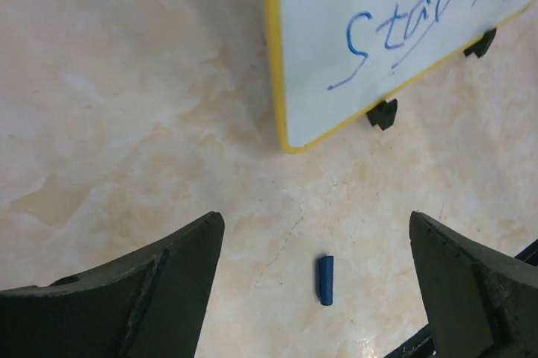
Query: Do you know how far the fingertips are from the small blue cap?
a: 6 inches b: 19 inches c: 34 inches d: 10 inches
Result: a
